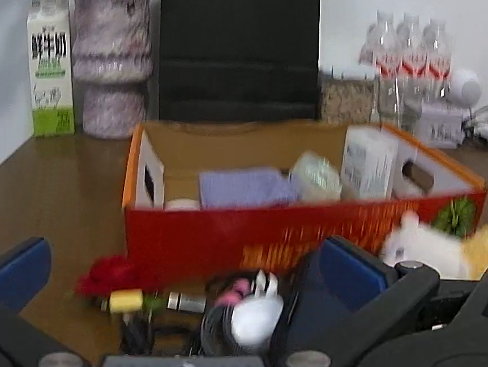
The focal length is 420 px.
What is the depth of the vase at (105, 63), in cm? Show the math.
Physical size ≈ 13.0 cm
Edges: (72, 65), (152, 62)
Apparent size = √((152 − 72)² + (65 − 62)²) = 80 px
Distance = focal length × physical size ÷ apparent size = 420 × 13.0 ÷ 80 = 68.2 cm
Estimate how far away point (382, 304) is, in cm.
7.6
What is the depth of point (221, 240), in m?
0.30
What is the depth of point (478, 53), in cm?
74.7
